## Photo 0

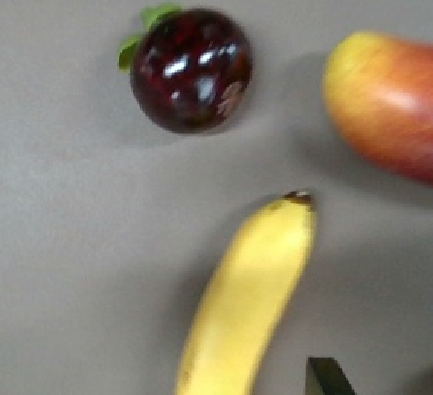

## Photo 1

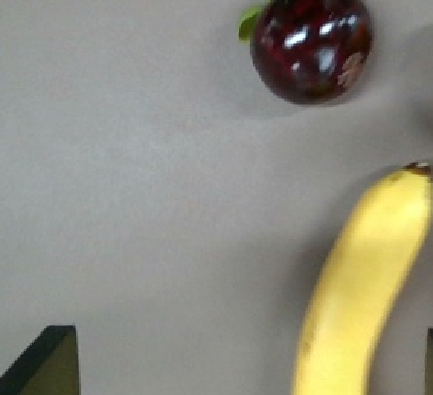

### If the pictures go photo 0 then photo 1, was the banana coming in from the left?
Yes.

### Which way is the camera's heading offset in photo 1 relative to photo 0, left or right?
Left.

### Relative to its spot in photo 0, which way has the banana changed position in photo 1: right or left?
Right.

